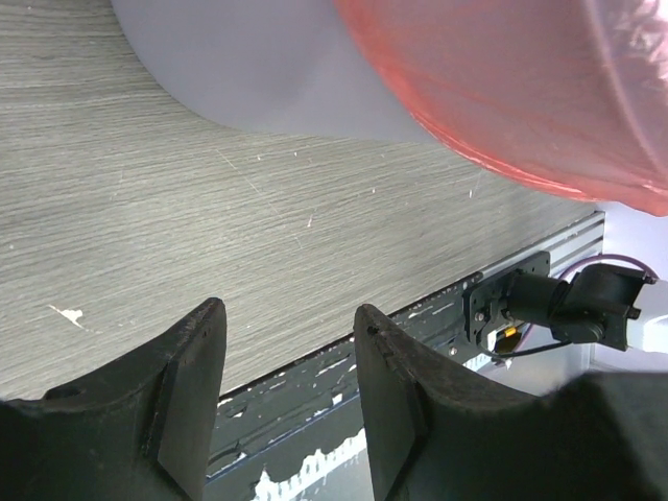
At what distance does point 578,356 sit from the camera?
807 mm

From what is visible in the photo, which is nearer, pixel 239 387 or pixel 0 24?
pixel 0 24

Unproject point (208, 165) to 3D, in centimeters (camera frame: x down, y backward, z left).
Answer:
(-5.9, -30.9, 8.8)

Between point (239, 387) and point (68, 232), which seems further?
point (239, 387)

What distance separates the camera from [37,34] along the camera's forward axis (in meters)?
0.230

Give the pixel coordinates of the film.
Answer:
(532,94)

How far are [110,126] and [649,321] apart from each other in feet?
1.703

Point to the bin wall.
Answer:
(261, 63)

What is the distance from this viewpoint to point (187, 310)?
0.315m

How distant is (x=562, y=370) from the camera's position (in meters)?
0.781

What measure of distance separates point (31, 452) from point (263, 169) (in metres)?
0.309

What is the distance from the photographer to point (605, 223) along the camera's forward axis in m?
0.812

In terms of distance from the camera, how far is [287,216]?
0.361 meters

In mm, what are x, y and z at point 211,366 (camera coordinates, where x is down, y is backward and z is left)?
(31, -118, 33)

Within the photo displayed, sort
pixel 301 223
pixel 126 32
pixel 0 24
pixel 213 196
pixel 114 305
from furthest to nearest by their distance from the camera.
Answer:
pixel 301 223
pixel 213 196
pixel 114 305
pixel 126 32
pixel 0 24

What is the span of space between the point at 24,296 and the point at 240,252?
145 millimetres

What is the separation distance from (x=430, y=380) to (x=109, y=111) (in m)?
0.259

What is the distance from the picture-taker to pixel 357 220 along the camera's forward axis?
415 mm

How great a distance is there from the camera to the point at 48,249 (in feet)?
0.817
